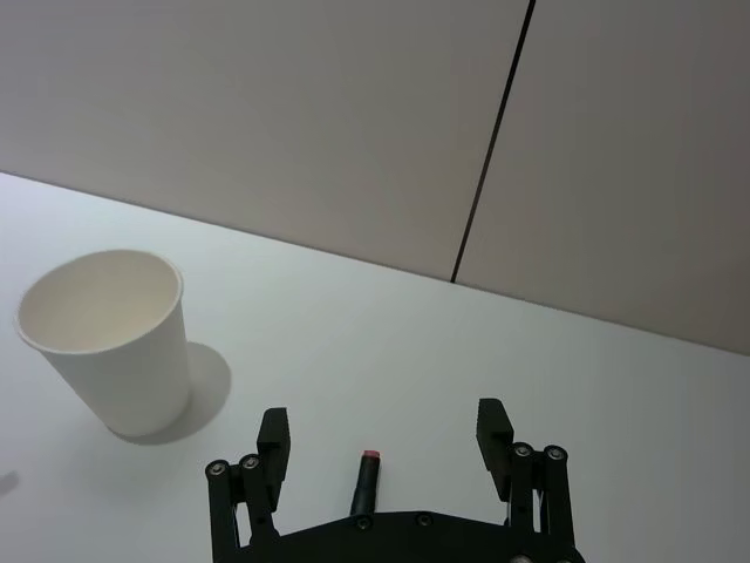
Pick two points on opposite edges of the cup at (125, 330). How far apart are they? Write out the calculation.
Physical size: about 12.6 cm
Opposite edges: (62, 265), (189, 397)
Apparent size = sqrt((189 - 62)^2 + (397 - 265)^2) = 183 px
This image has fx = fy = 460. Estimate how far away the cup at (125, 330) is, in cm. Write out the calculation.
Distance from the camera = focal length * physical size / apparent size = 460 * 12.6 / 183 = 31.7 cm
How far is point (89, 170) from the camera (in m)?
0.518
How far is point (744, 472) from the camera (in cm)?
35.6
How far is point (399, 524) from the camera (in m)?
0.113
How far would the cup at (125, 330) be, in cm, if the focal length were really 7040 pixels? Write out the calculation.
Distance from the camera = focal length * physical size / apparent size = 7040 * 12.6 / 183 = 484.7 cm
